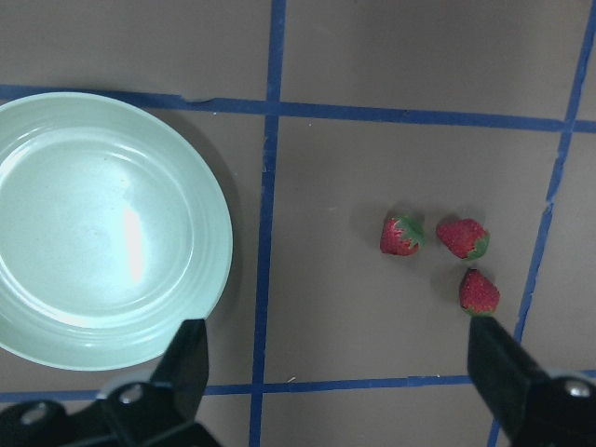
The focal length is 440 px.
Which side of the strawberry seen at (464, 237) is its near side to the gripper, left or right, as the camera sees it?
left
Suppose a hand presses on the camera-view right side of the strawberry seen at (464, 237) and shoves it sideways; will the strawberry seen at (464, 237) go away from the gripper or toward the gripper?
toward the gripper
